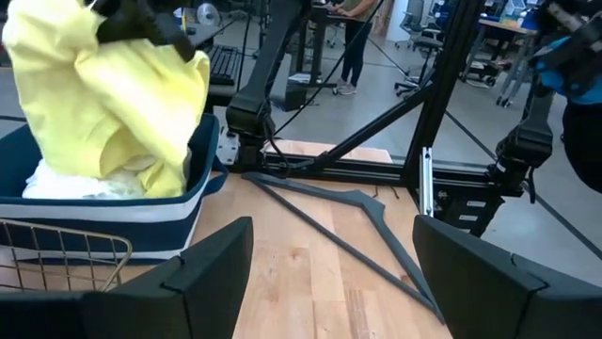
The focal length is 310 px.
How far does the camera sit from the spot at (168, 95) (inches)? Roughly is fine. 16 inches
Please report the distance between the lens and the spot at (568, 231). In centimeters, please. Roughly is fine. 205 centimeters
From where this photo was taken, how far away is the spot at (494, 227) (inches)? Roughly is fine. 79 inches
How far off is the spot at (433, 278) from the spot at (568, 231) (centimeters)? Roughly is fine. 267 centimeters
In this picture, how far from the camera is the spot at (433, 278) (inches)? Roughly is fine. 4 inches
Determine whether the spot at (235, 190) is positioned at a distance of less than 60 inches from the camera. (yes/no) yes
